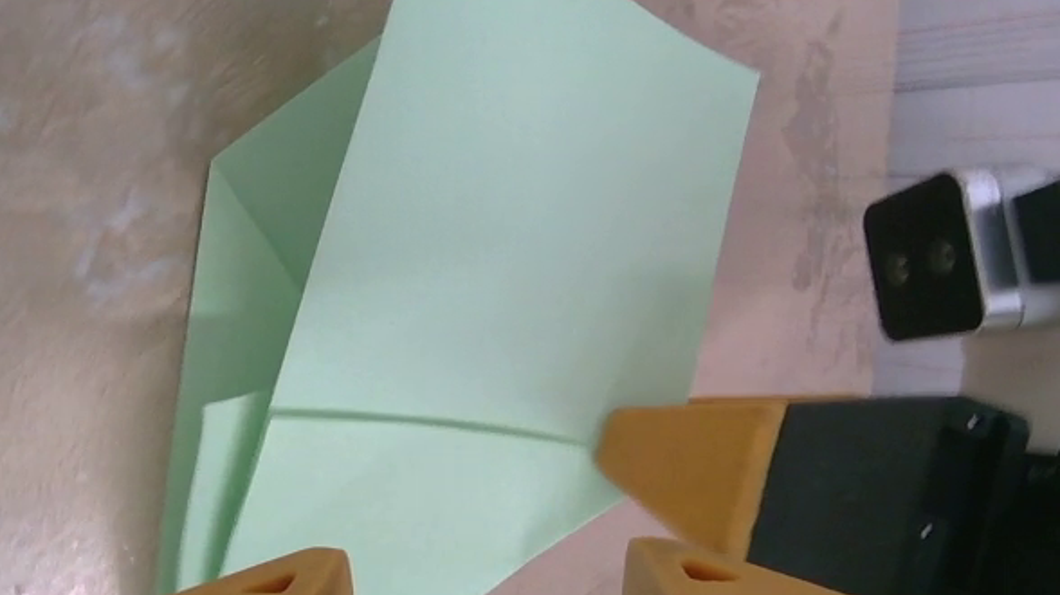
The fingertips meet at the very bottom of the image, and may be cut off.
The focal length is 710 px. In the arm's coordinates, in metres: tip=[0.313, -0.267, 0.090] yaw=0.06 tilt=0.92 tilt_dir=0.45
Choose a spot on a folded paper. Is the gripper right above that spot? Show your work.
Folded paper: pixel (502, 247)
Going straight down, the gripper lands at: (201, 451)
Gap right in the picture ≈ 0.045 m
Gap up in the picture ≈ 0.040 m
Picture right, in the arm's axes = (cos(yaw), sin(yaw)) = (cos(0.06), sin(0.06)) = (0.998, 0.060)
Picture up, in the arm's axes = (-sin(yaw), cos(yaw)) = (-0.060, 0.998)
Move = gap right × picture right + gap up × picture up = 0.045 × (0.998, 0.060) + 0.040 × (-0.060, 0.998) = (0.043, 0.043) m
New position = tip + move = (0.313, -0.267) + (0.043, 0.043) = (0.356, -0.224) m
Length of the move = √(0.043² + 0.043²) = 0.061 m
Lined up (within 0.02 m)? 0.061 ≥ 0.02, so no
